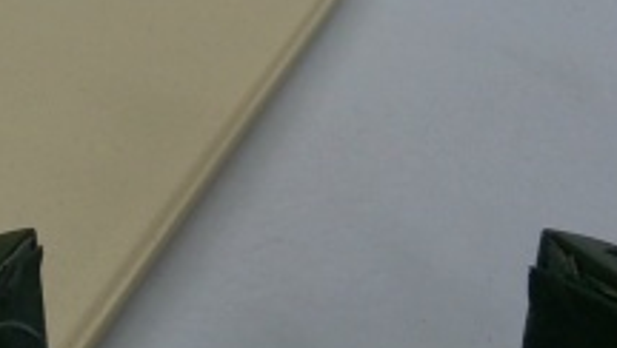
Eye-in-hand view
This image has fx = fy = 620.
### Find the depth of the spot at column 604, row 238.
19.5 cm

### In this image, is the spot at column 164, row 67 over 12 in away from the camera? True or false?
false

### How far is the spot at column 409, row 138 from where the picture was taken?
20.5 cm

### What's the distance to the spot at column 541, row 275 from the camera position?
9.2 cm

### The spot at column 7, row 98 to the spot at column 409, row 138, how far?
12.8 cm

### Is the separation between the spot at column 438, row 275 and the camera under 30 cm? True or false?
true

